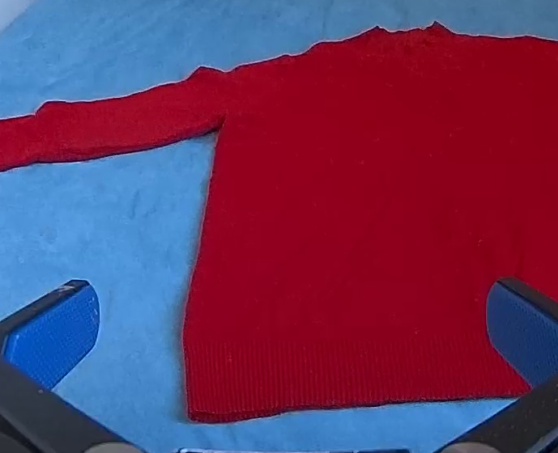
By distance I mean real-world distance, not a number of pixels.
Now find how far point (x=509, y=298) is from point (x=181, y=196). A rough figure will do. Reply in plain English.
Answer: roughly 44 cm
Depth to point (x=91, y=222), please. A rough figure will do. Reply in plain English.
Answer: The depth is 53 cm.
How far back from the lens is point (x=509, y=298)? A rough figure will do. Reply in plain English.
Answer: Point (x=509, y=298) sits about 12 cm away.
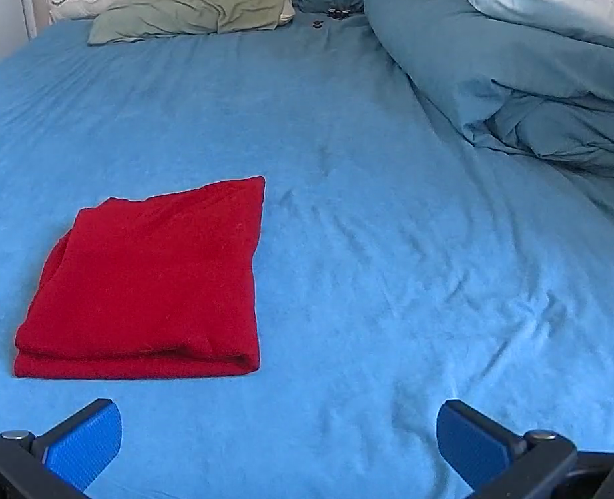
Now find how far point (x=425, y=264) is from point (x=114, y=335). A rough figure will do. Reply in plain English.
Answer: roughly 34 cm
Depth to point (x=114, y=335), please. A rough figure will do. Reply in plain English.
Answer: The depth is 42 cm.
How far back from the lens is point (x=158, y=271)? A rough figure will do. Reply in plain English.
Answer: Point (x=158, y=271) sits about 49 cm away.
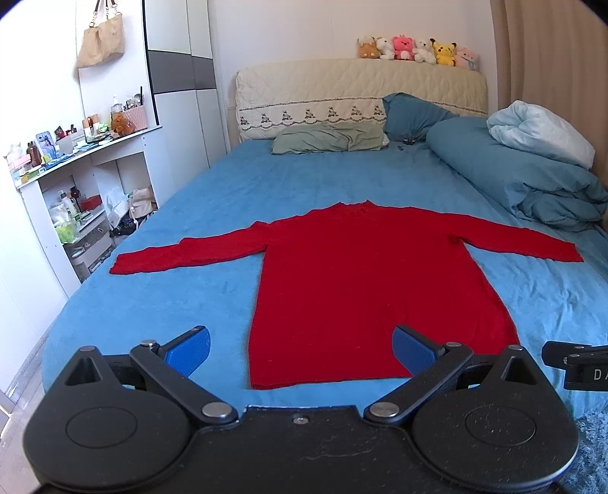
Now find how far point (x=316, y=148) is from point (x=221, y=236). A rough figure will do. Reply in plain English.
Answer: roughly 100 cm
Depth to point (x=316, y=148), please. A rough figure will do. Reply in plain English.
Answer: The depth is 145 cm.
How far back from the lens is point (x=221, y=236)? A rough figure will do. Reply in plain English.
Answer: Point (x=221, y=236) sits about 67 cm away.
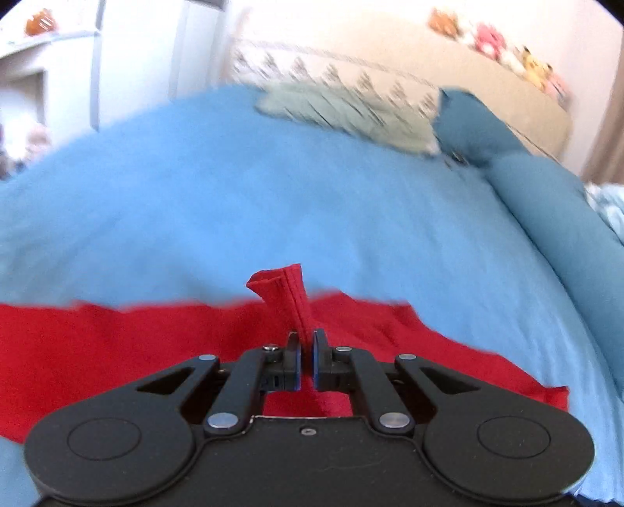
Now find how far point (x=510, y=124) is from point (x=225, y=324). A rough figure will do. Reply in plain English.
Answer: roughly 155 cm
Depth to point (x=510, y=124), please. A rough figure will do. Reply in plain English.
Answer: The depth is 106 cm.
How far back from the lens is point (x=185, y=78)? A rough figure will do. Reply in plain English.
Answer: Point (x=185, y=78) sits about 101 cm away.
